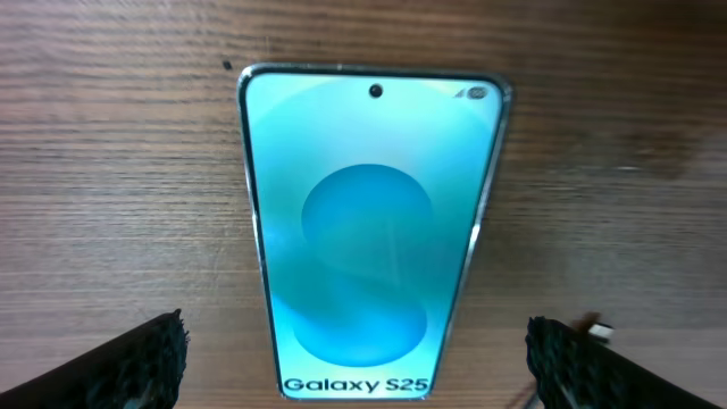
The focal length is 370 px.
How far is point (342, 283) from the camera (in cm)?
12.9
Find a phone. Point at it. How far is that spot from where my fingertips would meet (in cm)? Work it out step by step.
Where the fingertips would meet: at (360, 336), depth ≈ 9.5 cm
Phone: at (372, 141), depth ≈ 10.2 cm
Ahead = object depth − fingertip depth = 10.2 − 9.5 = 0.7 cm
Right of the fingertips ≈ 0.3 cm
Down from the fingertips ≈ -5.1 cm
Total distance = √(ahead² + right² + down²) = √(0.7² + 0.3² + (-5.1)²) = 5.2 cm
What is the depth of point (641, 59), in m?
0.102
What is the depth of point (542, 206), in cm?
12.7
